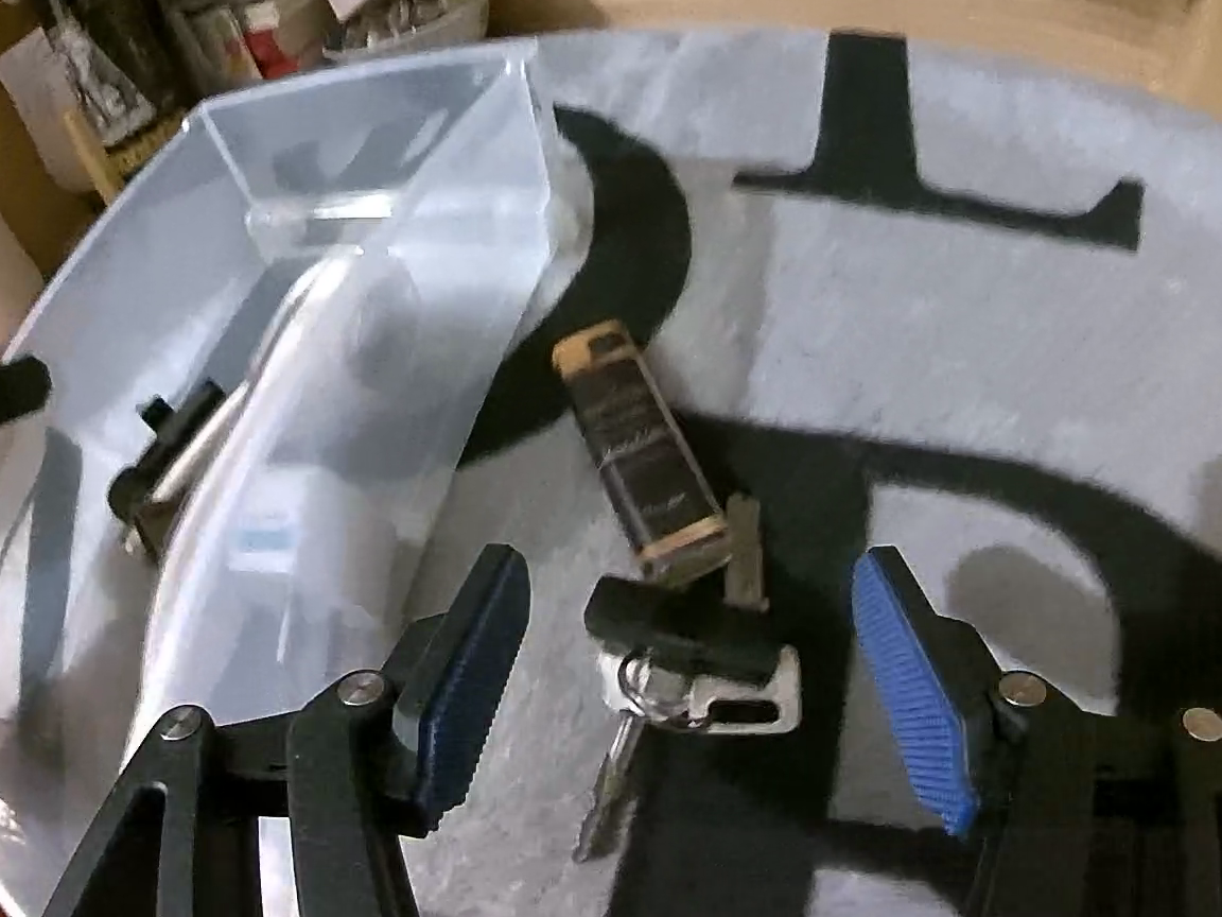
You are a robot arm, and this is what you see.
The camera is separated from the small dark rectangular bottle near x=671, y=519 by 6.0in.
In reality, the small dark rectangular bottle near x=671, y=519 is 0.9in wide.
